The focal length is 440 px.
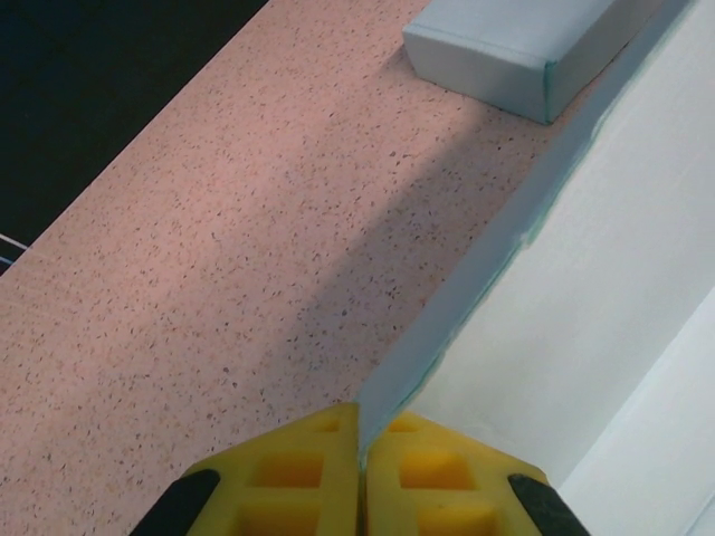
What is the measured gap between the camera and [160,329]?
0.29m

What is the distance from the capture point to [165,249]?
0.33m

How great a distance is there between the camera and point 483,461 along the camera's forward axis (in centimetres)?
6.6

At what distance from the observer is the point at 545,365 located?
0.13 m

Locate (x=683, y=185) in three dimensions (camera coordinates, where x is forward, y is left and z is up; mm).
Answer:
(151, -114, 29)

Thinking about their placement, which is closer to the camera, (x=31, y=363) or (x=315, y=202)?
(x=315, y=202)

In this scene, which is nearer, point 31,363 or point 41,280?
point 31,363

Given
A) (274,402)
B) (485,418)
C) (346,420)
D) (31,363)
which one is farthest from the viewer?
(31,363)

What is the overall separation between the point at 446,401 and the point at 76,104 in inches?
15.92

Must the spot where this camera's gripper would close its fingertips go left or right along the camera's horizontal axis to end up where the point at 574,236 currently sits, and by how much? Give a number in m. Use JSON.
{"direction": "right", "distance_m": 0.065}

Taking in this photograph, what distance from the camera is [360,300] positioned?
0.803 ft

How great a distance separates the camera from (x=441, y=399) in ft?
0.37

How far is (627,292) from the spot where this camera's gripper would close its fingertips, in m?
0.11

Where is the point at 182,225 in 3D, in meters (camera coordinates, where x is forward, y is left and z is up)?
(0.329, 0.133, 0.032)

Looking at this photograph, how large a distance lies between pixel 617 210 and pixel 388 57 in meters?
0.24

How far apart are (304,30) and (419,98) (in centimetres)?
15.8

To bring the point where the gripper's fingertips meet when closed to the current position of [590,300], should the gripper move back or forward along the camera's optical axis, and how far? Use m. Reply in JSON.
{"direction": "forward", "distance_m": 0.044}

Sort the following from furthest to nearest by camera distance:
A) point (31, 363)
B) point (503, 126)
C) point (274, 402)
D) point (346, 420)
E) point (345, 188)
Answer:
point (31, 363)
point (345, 188)
point (503, 126)
point (274, 402)
point (346, 420)

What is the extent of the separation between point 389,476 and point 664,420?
5.54 inches

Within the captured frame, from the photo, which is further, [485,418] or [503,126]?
[503,126]

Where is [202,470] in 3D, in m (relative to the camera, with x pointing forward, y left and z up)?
(0.064, 0.023, -0.030)

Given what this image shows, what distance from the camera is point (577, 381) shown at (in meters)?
0.14

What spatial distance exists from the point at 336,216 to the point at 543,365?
173 millimetres

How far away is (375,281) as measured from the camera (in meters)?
0.25

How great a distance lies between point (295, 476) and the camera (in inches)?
2.80

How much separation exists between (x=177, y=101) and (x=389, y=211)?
272 millimetres

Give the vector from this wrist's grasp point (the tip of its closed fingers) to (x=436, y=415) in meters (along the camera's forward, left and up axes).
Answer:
(0.021, -0.019, -0.005)
